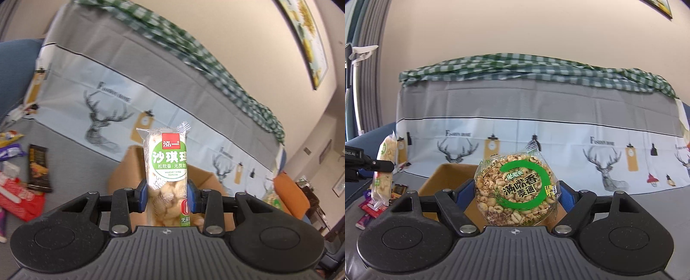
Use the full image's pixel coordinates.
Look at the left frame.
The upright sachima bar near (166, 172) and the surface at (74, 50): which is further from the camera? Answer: The surface at (74, 50)
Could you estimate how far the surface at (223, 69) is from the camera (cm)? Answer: ~77.4 cm
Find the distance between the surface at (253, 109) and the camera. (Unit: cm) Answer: ~83.3 cm
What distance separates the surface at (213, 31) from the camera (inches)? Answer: ~25.6 in
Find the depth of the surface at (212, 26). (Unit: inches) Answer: ~25.0 in
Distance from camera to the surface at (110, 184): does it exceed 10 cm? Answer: Yes
